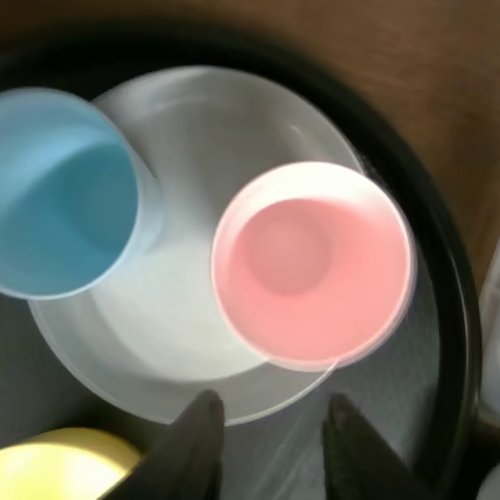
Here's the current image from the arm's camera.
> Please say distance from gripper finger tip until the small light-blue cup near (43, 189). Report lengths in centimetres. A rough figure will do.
18 centimetres.
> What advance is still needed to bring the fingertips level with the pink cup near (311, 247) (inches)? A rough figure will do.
6 inches.
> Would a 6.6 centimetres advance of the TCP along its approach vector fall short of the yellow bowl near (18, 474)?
Yes.
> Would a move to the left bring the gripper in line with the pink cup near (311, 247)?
No.
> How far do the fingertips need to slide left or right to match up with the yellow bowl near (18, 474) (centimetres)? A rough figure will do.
Left by 13 centimetres.
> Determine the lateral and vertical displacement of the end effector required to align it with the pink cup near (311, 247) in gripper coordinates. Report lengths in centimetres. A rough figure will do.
Right by 2 centimetres, down by 3 centimetres.
